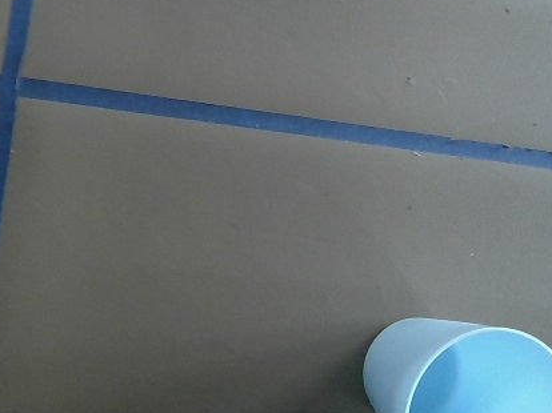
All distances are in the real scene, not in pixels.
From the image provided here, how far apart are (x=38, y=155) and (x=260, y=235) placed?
0.392 ft

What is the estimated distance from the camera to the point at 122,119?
1.027 ft

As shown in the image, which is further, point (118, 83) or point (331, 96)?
point (331, 96)

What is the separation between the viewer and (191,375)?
12.51 inches

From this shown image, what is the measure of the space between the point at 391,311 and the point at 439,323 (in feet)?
0.115

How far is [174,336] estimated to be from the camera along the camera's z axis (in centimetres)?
31.7

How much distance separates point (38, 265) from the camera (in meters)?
0.305

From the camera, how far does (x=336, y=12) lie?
13.19 inches

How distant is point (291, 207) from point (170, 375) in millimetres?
106

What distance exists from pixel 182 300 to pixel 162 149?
0.078 m

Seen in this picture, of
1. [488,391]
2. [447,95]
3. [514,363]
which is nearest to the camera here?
[514,363]

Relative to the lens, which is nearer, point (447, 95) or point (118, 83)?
point (118, 83)

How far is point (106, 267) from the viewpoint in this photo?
311 millimetres

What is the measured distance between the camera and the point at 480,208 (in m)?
0.348

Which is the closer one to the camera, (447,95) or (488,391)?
(488,391)

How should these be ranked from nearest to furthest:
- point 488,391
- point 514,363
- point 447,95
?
point 514,363 → point 488,391 → point 447,95

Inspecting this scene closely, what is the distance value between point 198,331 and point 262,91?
0.424ft

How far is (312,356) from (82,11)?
0.215m

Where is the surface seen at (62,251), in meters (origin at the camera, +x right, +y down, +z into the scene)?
(-0.107, 0.022, 0.307)

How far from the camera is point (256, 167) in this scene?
326 millimetres

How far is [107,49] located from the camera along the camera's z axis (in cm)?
31.2

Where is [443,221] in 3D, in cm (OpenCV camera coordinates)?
(9.2, 0.8, 34.4)

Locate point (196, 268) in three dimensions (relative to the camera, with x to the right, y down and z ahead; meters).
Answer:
(-0.041, 0.032, 0.319)
